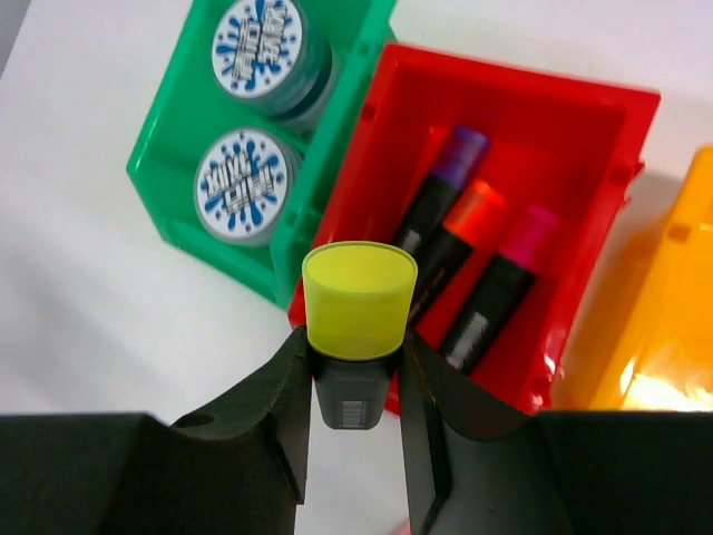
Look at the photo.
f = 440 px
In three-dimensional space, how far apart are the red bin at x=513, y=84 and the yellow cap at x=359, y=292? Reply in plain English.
Around 0.136 m.

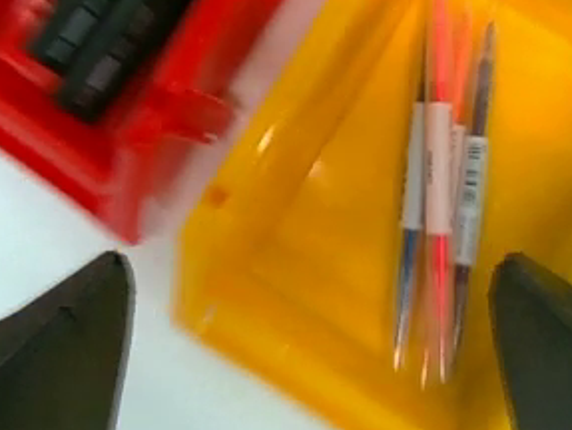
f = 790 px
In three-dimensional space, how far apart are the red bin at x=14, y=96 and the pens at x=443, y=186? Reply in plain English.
Around 0.166 m.

